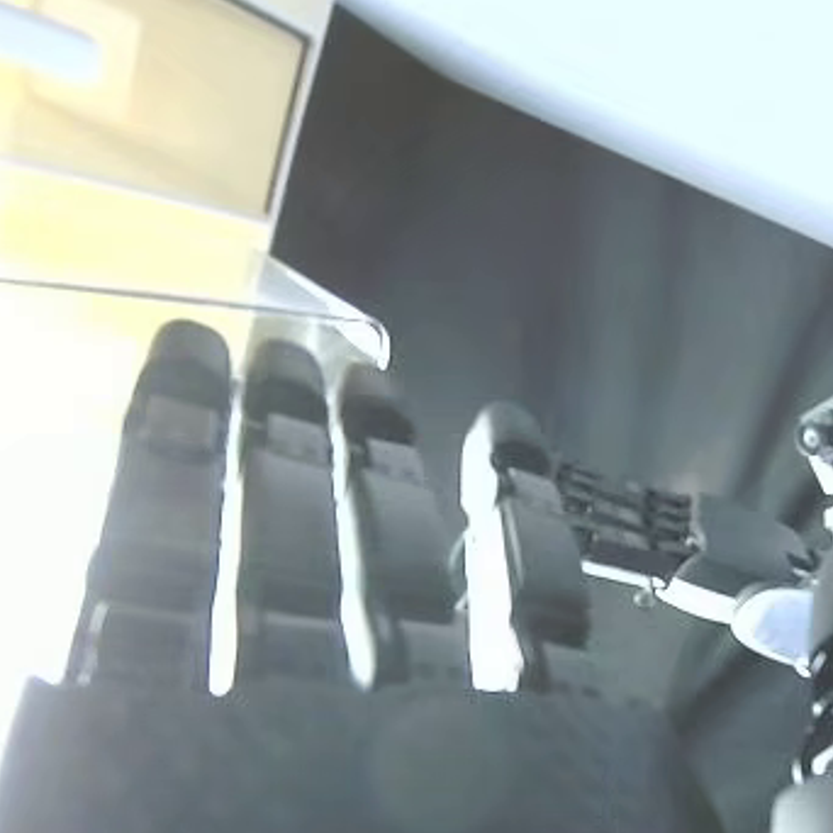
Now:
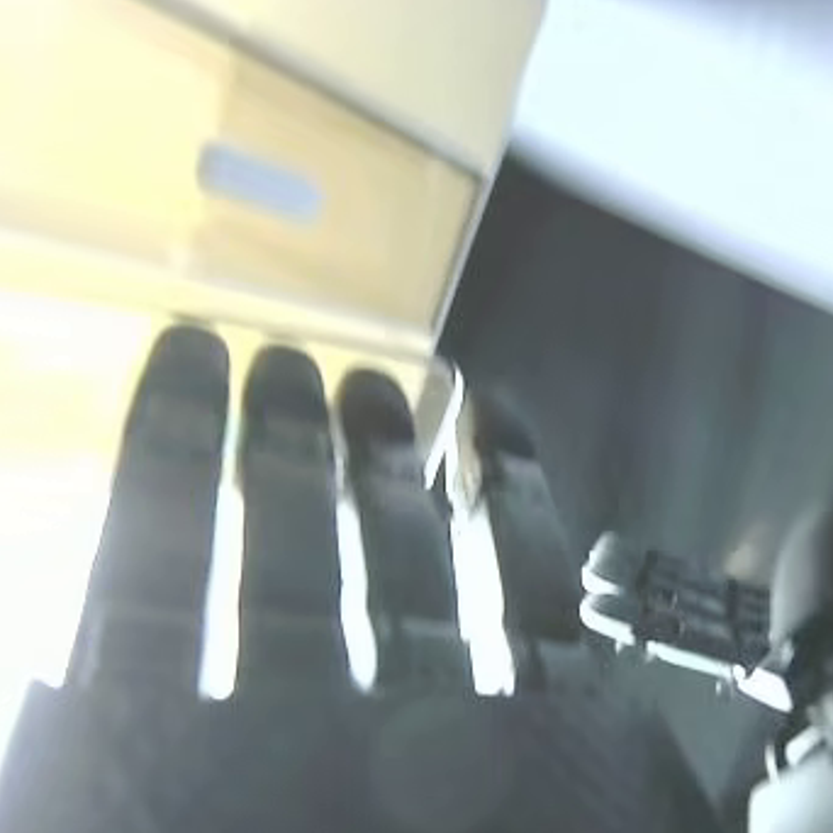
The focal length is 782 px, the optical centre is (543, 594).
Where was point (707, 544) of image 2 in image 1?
[632, 458]
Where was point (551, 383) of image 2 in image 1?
[466, 297]
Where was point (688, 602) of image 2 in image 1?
[602, 513]
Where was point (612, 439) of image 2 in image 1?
[532, 354]
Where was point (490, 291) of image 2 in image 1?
[396, 199]
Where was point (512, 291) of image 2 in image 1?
[419, 198]
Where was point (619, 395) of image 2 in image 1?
[537, 307]
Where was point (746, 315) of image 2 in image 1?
[663, 217]
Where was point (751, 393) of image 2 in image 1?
[671, 299]
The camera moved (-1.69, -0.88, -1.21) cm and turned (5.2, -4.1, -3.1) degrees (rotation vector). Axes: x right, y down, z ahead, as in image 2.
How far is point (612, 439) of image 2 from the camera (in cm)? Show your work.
Same point in image 1: (532, 354)
Lens distortion: small
With the camera's turn undone = (532, 354) rotated by (-5.2, 4.1, 3.1) degrees = (598, 431)
Parallax in x = 598 - 612 = -14 px
Pixels from centre = 598 - 543 = 55 px
Depth = (focal length * move right - pixels from centre * move ahead) / parallax = (782 * (-1.69) - 55 * (-1.21)) / (-14) = (-1321.58 - (-66.55)) / (-14) = -1255.03 / (-14) = 89.6 cm
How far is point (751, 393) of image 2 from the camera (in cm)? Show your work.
Same point in image 1: (671, 299)
Lens distortion: small
With the camera's turn undone = (671, 299) rotated by (-5.2, 4.1, 3.1) degrees = (738, 383)
Parallax in x = 738 - 751 = -13 px
Pixels from centre = 738 - 543 = 195 px
Depth = (focal length * move right - pixels from centre * move ahead) / parallax = (782 * (-1.69) - 195 * (-1.21)) / (-13) = (-1321.58 - (-235.95)) / (-13) = -1085.63 / (-13) = 83.5 cm
